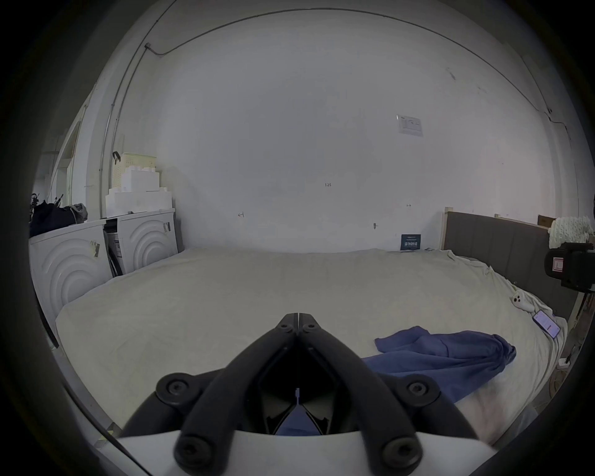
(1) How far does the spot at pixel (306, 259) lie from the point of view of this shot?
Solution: 1020 mm
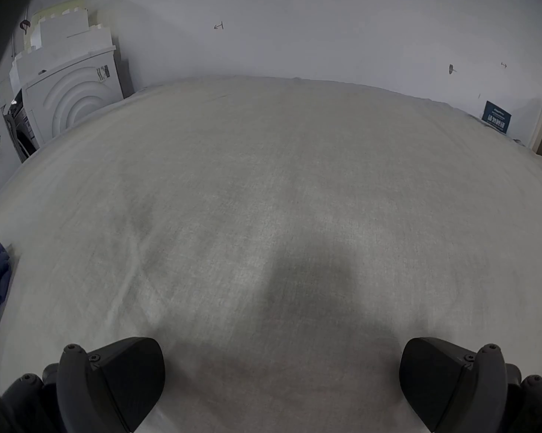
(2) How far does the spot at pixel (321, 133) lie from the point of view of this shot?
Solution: 222 mm
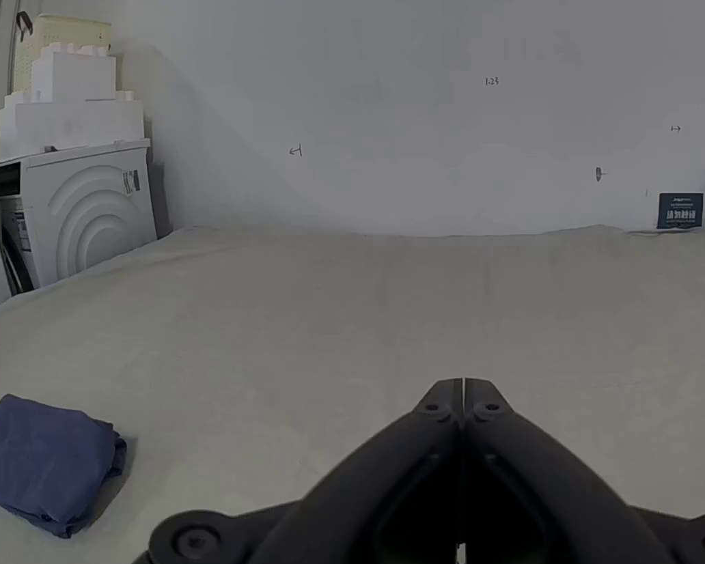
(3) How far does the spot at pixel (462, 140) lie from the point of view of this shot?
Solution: 1067 mm
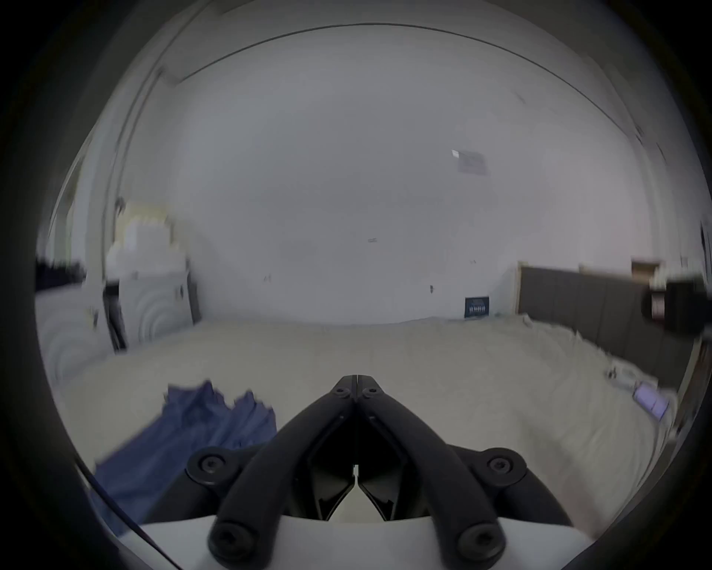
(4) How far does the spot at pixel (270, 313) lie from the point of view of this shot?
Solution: 1238 mm
